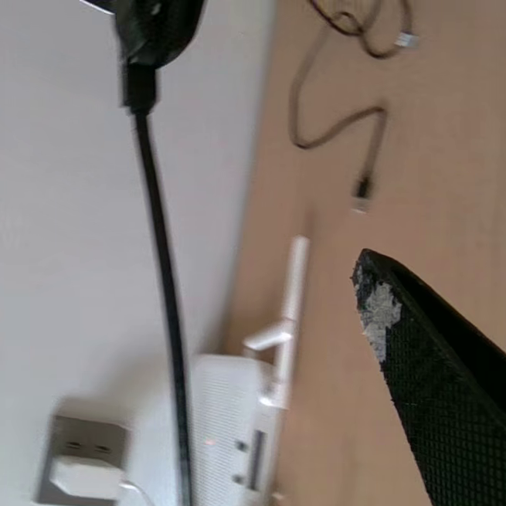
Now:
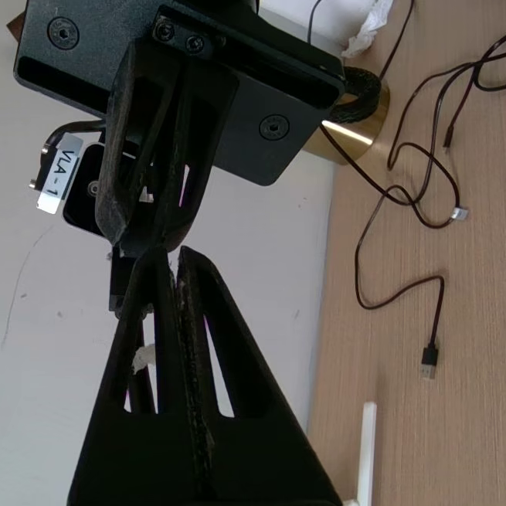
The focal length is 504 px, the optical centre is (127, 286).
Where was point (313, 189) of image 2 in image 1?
[253, 23]
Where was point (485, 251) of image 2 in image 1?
[429, 79]
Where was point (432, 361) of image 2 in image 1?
[365, 194]
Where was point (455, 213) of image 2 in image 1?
[404, 40]
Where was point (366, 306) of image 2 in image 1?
[301, 145]
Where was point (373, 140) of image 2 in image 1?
out of view
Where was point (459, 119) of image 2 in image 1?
out of view
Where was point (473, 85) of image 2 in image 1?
out of view
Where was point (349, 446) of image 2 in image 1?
[276, 282]
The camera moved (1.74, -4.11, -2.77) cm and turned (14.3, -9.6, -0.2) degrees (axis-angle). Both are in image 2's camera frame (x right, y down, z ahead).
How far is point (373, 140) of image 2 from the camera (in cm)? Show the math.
In image 1: out of view, so can't triangulate
Depth by eye ≈ 67.1 cm
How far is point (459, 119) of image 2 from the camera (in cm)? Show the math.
In image 1: out of view, so can't triangulate
Depth by eye ≈ 53.3 cm
